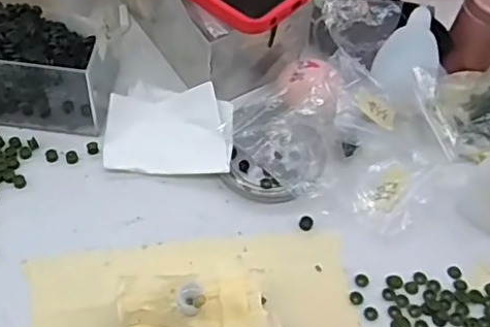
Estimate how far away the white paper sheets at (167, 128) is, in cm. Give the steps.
Opposite edges: (105, 128), (232, 128)
Physical size ≈ 9.1 cm
Size in the image = 232 - 105 = 127 px
Focal length ≈ 580 px
Depth = focal length * physical size / size in the image = 580 * 9.1 / 127 = 41.6 cm
